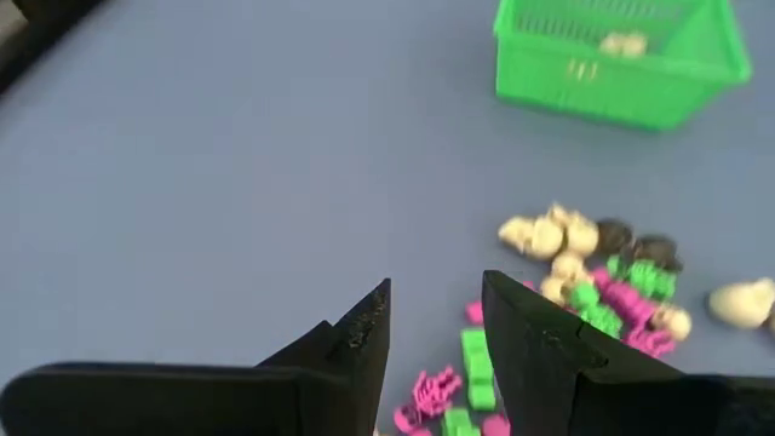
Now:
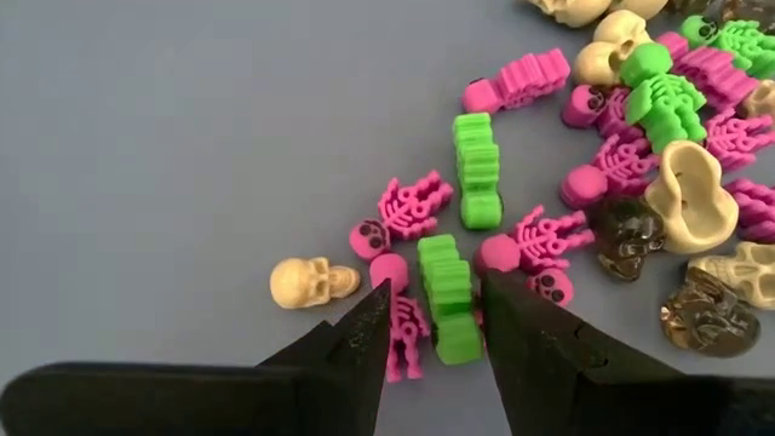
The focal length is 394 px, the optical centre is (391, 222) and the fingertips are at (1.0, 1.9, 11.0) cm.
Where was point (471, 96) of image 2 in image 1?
[471, 312]
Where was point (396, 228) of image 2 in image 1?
[425, 411]
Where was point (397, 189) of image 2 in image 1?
[425, 379]
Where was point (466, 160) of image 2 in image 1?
[471, 362]
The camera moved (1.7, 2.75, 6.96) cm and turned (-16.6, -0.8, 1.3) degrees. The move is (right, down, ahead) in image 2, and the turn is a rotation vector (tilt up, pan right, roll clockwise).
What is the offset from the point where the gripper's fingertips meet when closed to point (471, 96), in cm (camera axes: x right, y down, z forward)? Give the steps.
Match in image 1: (471, 312)
Lens distortion: small
Without the rotation = (471, 312) rotated by (16.6, 0.8, -1.3) degrees = (476, 195)
Parallax in y = 195 - 96 = 99 px
Pixels from centre = 195 - 222 = -27 px
Depth = (focal length × move down - pixels from centre × move ahead) / parallax = (394 × 2.75 - (-27) × 6.96) / 99 = (1083.5 - (-187.92)) / 99 = 1271.42 / 99 = 12.8 cm
Right of the camera = (x - centre x) × depth / focal length = (471 - 391) × 12.8 / 394 = 2.6 cm
Down from the camera = (y - centre y) × depth / focal length = (96 - 222) × 12.8 / 394 = -4.1 cm
From the fingertips = (right, down, depth) - fingertips = (2.6, -4.1, 12.8) - (1.0, 1.9, 11.0) = (1.6, -6.0, 1.8) cm
Between the fingers? no
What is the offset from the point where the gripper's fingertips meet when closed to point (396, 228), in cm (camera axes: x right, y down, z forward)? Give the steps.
Match in image 1: (425, 411)
Lens distortion: small
Without the rotation = (425, 411) rotated by (16.6, 0.8, -1.3) degrees = (430, 284)
Parallax in y = 284 - 228 = 56 px
Pixels from centre = 284 - 222 = 62 px
Depth = (focal length × move down - pixels from centre × move ahead) / parallax = (394 × 2.75 - 62 × 6.96) / 56 = (1083.5 - 431.52) / 56 = 651.98 / 56 = 11.6 cm
Right of the camera = (x - centre x) × depth / focal length = (396 - 391) × 11.6 / 394 = 0.1 cm
Down from the camera = (y - centre y) × depth / focal length = (228 - 222) × 11.6 / 394 = 0.2 cm
From the fingertips = (right, down, depth) - fingertips = (0.1, 0.2, 11.6) - (1.0, 1.9, 11.0) = (-0.9, -1.7, 0.6) cm
Between the fingers? maybe
